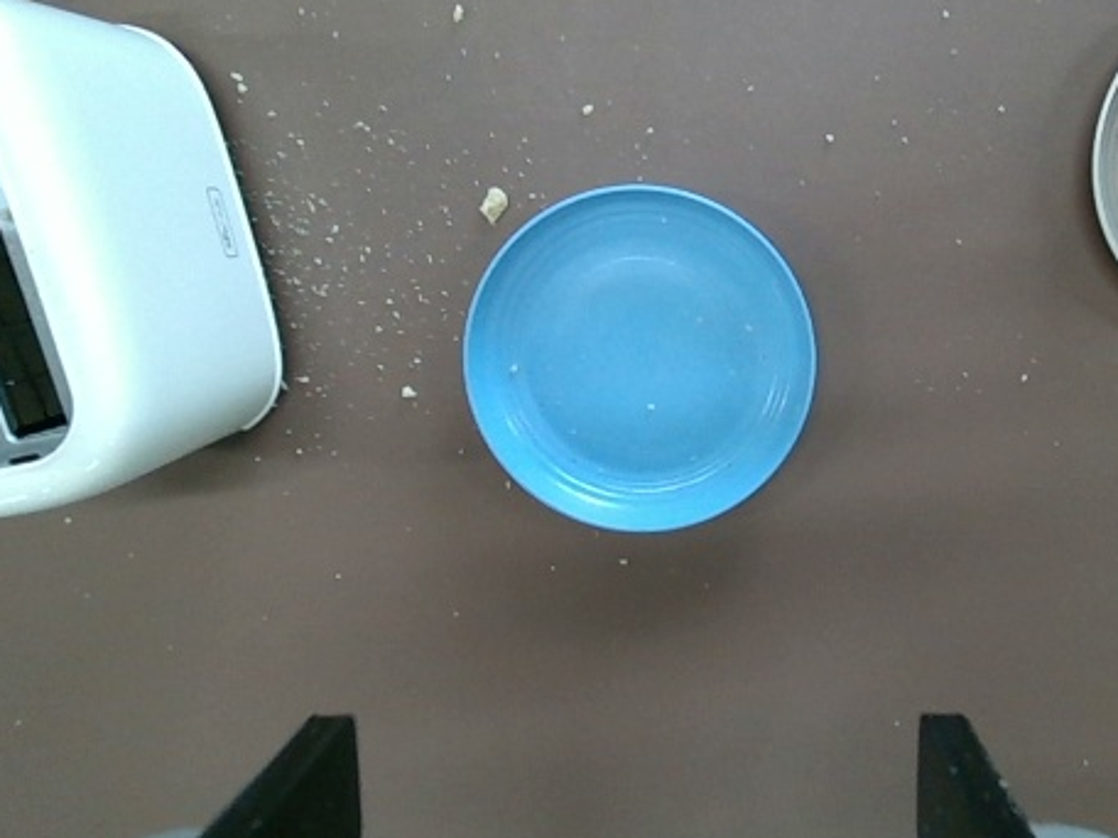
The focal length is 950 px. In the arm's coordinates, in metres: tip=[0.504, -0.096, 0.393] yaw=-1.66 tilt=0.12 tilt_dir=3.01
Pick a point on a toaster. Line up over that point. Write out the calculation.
Toaster: pixel (87, 268)
Going straight down, the gripper lands at: (686, 339)
Gap right in the image ≈ -0.249 m
Gap up in the image ≈ 0.062 m
Image right, in the arm's axes = (cos(yaw), sin(yaw)) = (cos(-1.66), sin(-1.66)) = (-0.089, -0.996)
Image up, in the arm's axes = (-sin(yaw), cos(yaw)) = (0.996, -0.089)
Move = gap right × image right + gap up × image up = -0.249 × (-0.089, -0.996) + 0.062 × (0.996, -0.089) = (0.084, 0.242) m
Target = tip + move = (0.504, -0.096) + (0.084, 0.242) = (0.588, 0.146) m
Length of the move = √(0.084² + 0.242²) = 0.256 m
Lined up before moving (within 0.02 m)? 0.256 ≥ 0.02, so no
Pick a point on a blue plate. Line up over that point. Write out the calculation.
Blue plate: pixel (636, 329)
Going straight down, the gripper lands at: (686, 339)
Gap right in the image ≈ -0.029 m
Gap up in the image ≈ 0.006 m
Image right, in the arm's axes = (cos(yaw), sin(yaw)) = (cos(-1.66), sin(-1.66)) = (-0.089, -0.996)
Image up, in the arm's axes = (-sin(yaw), cos(yaw)) = (0.996, -0.089)
Move = gap right × image right + gap up × image up = -0.029 × (-0.089, -0.996) + 0.006 × (0.996, -0.089) = (0.009, 0.028) m
Target = tip + move = (0.504, -0.096) + (0.009, 0.028) = (0.513, -0.068) m
Length of the move = √(0.009² + 0.028²) = 0.029 m
Lined up before moving (within 0.02 m)? 0.029 ≥ 0.02, so no
